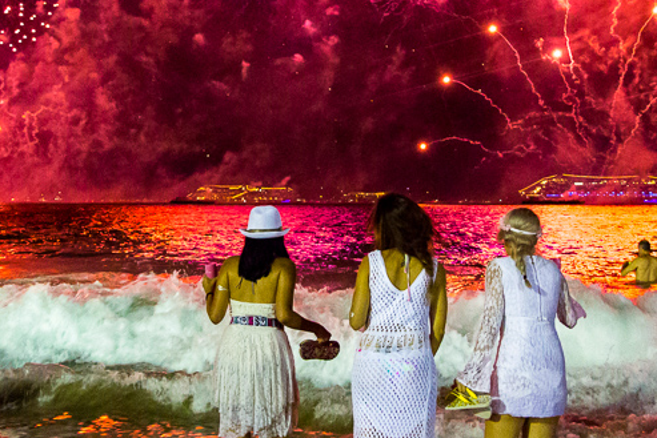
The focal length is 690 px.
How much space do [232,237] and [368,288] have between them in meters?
45.3

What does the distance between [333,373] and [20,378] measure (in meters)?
4.06

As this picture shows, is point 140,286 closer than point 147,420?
No

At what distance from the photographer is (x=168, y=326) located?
36.2ft

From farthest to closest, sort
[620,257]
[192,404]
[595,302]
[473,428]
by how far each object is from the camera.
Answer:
[620,257], [595,302], [192,404], [473,428]

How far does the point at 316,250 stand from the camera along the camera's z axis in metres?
36.5

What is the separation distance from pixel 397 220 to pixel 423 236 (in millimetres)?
184

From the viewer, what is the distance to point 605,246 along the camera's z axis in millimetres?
43680

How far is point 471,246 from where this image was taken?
39.9 meters

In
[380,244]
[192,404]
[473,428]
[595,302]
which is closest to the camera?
[380,244]

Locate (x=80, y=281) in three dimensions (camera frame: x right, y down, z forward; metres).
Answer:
(-6.51, 1.63, 18.46)

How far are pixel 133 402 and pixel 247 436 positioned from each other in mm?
4430

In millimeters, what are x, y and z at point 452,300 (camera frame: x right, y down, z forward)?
(2179, 1415, 12196)

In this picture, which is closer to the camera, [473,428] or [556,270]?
[556,270]

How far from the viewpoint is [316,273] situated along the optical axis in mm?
23509

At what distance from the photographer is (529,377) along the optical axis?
4397 mm

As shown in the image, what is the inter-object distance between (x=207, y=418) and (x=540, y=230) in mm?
5269

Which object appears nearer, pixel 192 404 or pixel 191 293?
pixel 192 404

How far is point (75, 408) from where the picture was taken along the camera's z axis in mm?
8654

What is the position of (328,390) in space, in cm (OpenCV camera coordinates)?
(1, 215, 887)

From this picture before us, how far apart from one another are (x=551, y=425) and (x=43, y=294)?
9.69 meters

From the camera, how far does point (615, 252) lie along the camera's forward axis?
39293 mm

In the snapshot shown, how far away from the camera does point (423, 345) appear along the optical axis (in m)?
4.34
